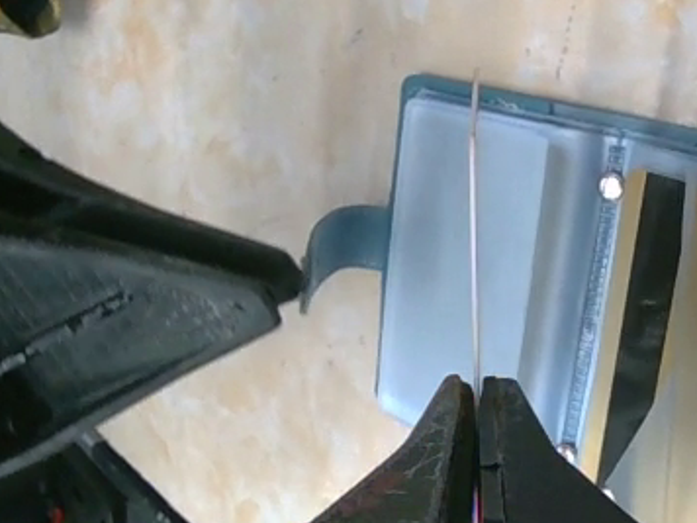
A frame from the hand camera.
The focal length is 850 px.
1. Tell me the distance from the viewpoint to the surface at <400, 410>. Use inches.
Around 10.0in.
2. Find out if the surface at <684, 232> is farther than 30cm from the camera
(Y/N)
N.
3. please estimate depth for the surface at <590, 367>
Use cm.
Around 19.6cm.
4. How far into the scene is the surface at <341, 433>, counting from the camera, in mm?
Around 304mm.
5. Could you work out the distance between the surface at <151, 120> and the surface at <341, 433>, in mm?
Around 175mm.
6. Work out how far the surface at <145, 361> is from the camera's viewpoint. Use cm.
Around 22.3cm.
